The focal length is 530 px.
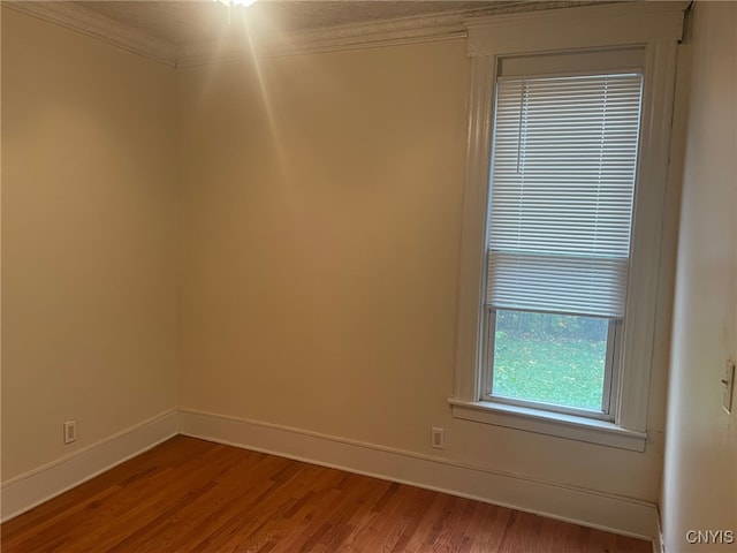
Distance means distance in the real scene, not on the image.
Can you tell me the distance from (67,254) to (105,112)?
0.81 m

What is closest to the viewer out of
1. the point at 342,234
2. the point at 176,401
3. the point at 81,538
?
the point at 81,538

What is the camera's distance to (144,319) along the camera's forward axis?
131 inches

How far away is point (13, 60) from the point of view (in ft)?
8.00

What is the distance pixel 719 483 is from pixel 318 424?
2335mm

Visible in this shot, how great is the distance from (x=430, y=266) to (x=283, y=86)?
137 centimetres

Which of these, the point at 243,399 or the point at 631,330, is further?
the point at 243,399

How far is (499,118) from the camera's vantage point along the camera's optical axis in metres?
2.69

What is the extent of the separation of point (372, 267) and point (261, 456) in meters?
1.41

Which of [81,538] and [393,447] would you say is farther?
[393,447]

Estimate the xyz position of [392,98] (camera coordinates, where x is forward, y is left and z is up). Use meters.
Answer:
(2.86, -0.13, 0.96)

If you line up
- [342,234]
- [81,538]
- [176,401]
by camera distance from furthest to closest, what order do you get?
[176,401] → [342,234] → [81,538]

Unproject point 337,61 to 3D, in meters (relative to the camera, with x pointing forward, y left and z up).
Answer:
(2.97, 0.17, 1.20)

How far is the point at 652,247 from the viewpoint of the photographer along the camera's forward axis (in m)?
2.43

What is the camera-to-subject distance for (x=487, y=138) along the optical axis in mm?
2674

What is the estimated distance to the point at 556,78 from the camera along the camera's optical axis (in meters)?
2.57

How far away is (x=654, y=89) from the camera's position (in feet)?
7.74

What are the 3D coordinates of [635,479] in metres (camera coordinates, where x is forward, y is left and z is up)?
(2.57, -1.29, -0.98)

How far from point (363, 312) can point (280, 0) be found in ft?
5.46

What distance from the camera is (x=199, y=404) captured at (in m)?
3.58

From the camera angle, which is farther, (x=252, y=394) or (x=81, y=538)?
(x=252, y=394)

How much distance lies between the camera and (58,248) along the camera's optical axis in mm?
2723

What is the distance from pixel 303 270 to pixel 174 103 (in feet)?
4.59
